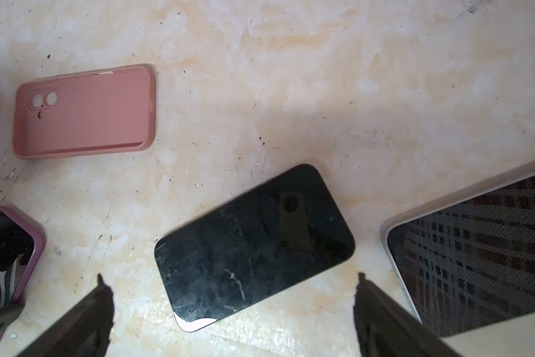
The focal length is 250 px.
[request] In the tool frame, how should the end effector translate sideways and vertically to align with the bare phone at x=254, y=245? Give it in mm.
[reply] right 18 and down 50
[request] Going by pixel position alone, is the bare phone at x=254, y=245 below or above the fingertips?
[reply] above
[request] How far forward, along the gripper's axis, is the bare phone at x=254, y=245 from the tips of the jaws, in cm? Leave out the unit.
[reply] 7.9
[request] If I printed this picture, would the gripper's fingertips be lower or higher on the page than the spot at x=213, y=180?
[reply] lower
